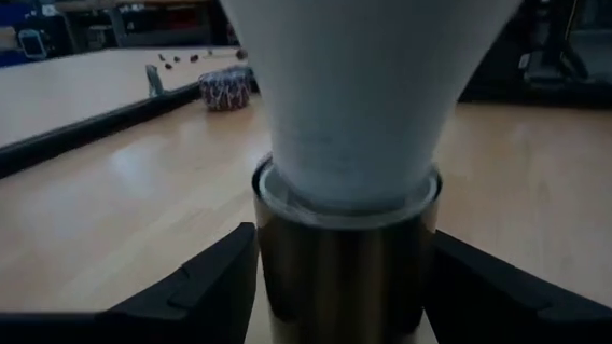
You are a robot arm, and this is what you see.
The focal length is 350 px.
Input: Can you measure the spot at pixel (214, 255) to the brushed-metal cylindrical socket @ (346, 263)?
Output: 3.0 cm
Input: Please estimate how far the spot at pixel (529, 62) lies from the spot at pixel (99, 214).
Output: 42.3 cm
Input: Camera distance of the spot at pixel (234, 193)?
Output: 23.2 cm
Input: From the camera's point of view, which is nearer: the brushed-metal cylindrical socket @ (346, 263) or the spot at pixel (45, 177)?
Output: The brushed-metal cylindrical socket @ (346, 263)
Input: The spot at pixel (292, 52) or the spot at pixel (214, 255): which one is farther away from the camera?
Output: The spot at pixel (214, 255)
